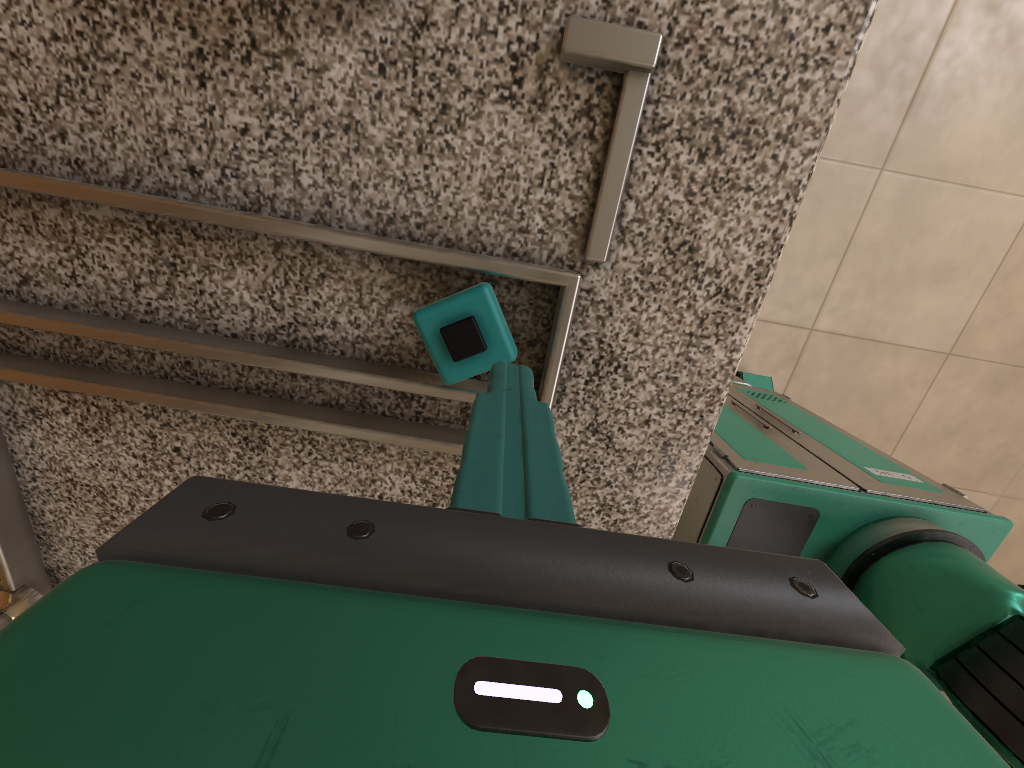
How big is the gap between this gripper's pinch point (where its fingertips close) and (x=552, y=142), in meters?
0.20

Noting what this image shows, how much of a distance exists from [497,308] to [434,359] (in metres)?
0.06

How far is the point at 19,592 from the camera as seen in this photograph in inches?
16.64

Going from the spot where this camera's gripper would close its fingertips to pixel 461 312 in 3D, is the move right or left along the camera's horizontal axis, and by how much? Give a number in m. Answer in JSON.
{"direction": "left", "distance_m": 0.036}

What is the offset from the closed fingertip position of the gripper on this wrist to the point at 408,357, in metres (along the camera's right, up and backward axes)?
(-0.091, 0.024, -0.140)

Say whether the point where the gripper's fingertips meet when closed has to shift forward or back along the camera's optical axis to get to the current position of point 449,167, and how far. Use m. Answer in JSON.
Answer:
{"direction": "forward", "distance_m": 0.088}

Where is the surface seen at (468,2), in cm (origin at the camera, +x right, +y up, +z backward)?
(-2.9, 25.7, -26.2)

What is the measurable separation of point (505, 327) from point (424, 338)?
0.204 feet

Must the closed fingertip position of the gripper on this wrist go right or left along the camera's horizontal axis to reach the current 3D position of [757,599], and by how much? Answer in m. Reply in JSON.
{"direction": "right", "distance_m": 0.045}

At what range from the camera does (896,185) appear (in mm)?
1077

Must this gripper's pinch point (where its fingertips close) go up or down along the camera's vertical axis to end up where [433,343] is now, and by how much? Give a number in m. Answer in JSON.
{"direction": "up", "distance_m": 0.031}

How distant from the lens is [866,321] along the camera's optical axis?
3.946 ft

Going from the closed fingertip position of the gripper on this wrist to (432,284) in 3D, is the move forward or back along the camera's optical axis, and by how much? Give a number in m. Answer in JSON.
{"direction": "forward", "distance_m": 0.117}

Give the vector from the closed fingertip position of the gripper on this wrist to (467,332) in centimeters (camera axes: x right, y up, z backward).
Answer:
(-3.1, 3.8, -7.7)

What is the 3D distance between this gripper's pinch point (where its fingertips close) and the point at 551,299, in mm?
142

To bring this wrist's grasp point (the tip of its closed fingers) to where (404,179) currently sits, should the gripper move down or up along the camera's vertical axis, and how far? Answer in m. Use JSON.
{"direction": "up", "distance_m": 0.158}

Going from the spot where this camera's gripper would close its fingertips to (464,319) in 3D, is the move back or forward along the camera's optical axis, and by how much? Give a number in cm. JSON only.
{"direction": "forward", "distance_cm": 7.5}

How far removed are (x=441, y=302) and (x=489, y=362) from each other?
0.06 metres

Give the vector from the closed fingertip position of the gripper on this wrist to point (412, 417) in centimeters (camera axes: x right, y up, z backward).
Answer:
(-9.2, -3.1, -15.9)

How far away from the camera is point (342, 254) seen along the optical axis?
32.0 centimetres
